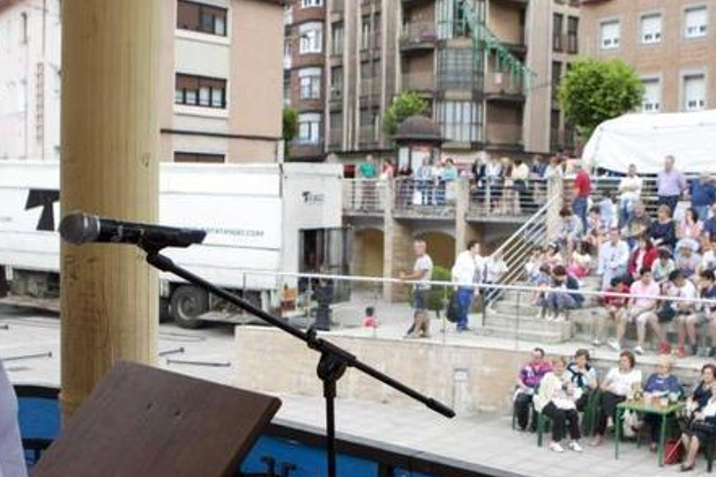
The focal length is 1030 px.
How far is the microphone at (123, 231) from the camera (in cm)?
227.0
